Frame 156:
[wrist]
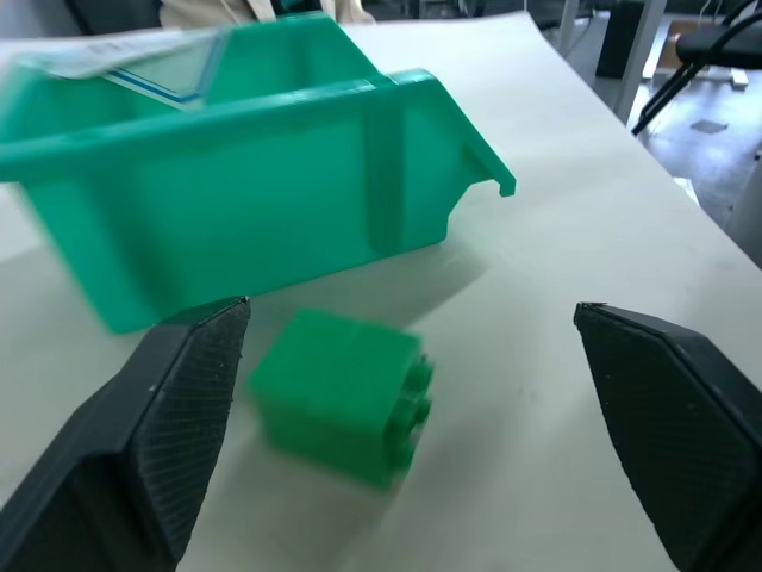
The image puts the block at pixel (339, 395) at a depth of 12.9 centimeters.
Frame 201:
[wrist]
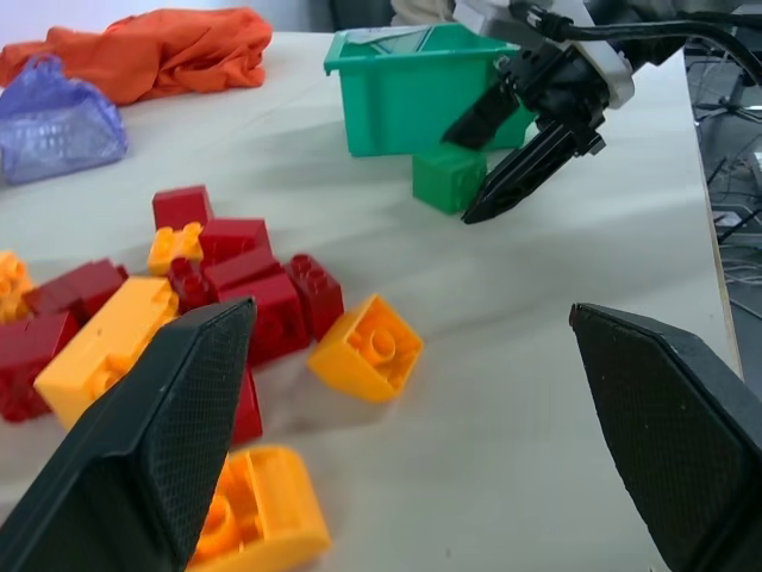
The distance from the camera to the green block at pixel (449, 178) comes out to 30.8 centimeters.
